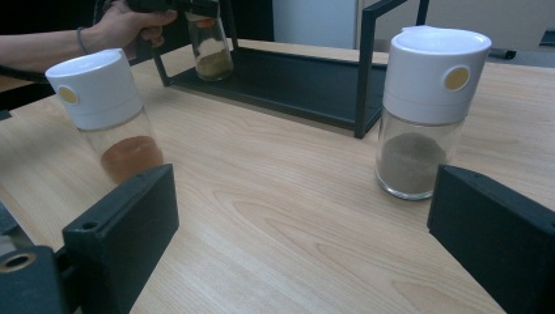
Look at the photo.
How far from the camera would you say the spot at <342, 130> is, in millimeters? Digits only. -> 351
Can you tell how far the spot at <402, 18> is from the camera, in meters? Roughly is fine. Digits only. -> 1.48
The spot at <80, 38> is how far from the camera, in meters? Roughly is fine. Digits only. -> 0.40
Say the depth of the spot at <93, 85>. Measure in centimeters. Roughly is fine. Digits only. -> 23
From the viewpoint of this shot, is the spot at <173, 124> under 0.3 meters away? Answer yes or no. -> No
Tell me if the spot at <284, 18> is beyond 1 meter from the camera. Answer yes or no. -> Yes
